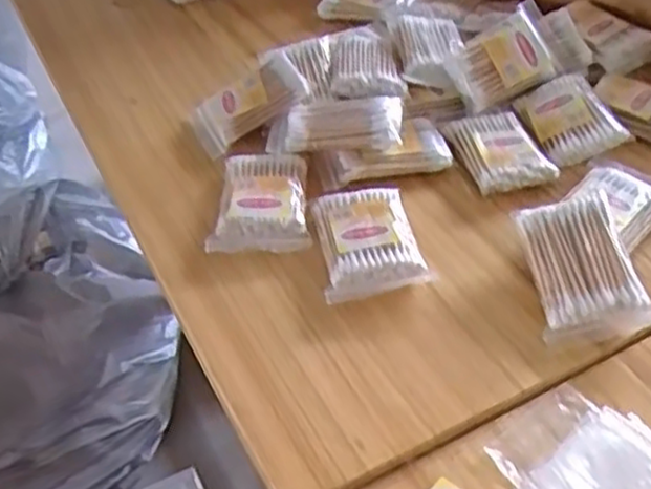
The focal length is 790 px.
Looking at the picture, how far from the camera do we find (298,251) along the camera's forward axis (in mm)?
504

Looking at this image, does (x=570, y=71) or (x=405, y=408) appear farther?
(x=570, y=71)

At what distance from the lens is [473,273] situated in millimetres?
481

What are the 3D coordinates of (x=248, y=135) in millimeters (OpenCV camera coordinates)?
(-57, -81, 598)

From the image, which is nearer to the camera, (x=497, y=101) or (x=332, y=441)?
(x=332, y=441)

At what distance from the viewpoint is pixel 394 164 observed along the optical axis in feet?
1.81

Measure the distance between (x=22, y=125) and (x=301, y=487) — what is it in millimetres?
1103

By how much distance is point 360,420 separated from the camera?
0.41 m

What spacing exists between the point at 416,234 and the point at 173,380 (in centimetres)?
60.4

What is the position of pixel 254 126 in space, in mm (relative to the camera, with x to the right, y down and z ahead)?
(-53, -88, 597)

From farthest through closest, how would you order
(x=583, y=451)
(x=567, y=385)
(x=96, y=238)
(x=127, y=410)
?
(x=96, y=238) > (x=127, y=410) > (x=567, y=385) > (x=583, y=451)

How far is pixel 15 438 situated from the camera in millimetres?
899

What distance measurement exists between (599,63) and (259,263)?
31.8cm

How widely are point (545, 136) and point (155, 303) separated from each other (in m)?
0.62

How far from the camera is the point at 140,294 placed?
3.335 feet

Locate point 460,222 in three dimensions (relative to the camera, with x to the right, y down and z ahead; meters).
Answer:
(0.090, -0.014, 0.521)

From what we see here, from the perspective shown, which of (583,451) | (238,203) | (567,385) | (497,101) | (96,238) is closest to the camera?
(583,451)

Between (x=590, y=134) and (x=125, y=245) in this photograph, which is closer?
(x=590, y=134)

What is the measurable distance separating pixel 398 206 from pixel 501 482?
19.7cm

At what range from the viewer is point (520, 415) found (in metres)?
0.41

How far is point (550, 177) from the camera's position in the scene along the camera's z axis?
1.744ft

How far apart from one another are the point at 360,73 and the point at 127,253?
59.6cm

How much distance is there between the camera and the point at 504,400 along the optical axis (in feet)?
1.36
